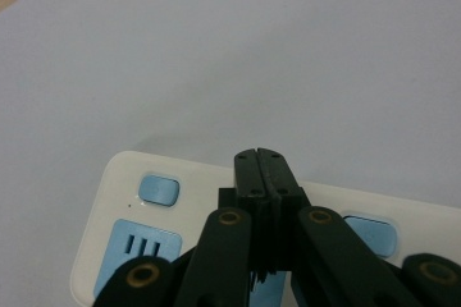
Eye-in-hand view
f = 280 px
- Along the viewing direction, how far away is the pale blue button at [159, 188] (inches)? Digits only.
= 4.8
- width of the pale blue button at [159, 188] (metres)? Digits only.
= 0.011
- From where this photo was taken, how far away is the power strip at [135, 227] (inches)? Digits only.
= 4.8
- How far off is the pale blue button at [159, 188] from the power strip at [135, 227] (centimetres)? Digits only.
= 2.0
